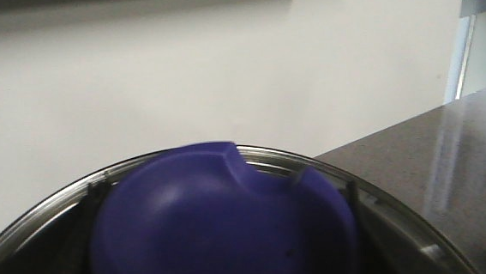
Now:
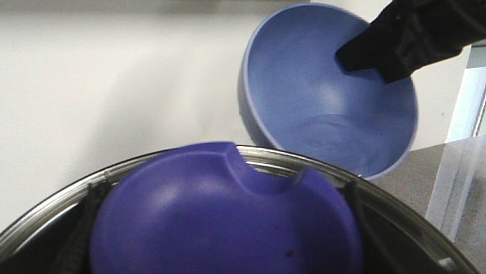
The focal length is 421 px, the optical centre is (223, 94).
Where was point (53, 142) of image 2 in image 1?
[43, 169]
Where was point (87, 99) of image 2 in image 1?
[73, 118]
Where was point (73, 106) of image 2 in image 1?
[59, 128]
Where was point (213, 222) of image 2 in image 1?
moved
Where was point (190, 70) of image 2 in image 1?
[181, 71]
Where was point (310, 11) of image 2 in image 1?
moved
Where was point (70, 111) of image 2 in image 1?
[57, 134]
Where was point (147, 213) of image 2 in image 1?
moved
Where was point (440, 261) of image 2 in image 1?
on the gripper
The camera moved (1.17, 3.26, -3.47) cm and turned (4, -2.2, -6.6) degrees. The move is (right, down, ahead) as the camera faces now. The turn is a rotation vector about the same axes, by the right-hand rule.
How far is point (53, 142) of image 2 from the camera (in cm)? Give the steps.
Same point in image 1: (43, 169)
Lens distortion: small
Without the rotation = (43, 169) rotated by (-4, 2.2, 6.6) degrees = (51, 178)
Parallax in y = 178 - 142 = 36 px
Pixels from centre = 178 - 94 = 84 px
Depth = (focal length × move down - pixels from centre × move ahead) / parallax = (421 × 3.26 - 84 × (-3.47)) / 36 = (1372.46 - (-291.48)) / 36 = 1663.94 / 36 = 46.2 cm
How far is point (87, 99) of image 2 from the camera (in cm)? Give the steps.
Same point in image 1: (73, 118)
Lens distortion: small
Without the rotation = (73, 118) rotated by (-4, 2.2, 6.6) degrees = (87, 131)
Parallax in y = 131 - 99 = 32 px
Pixels from centre = 131 - 94 = 37 px
Depth = (focal length × move down - pixels from centre × move ahead) / parallax = (421 × 3.26 - 37 × (-3.47)) / 32 = (1372.46 - (-128.39)) / 32 = 1500.85 / 32 = 46.9 cm
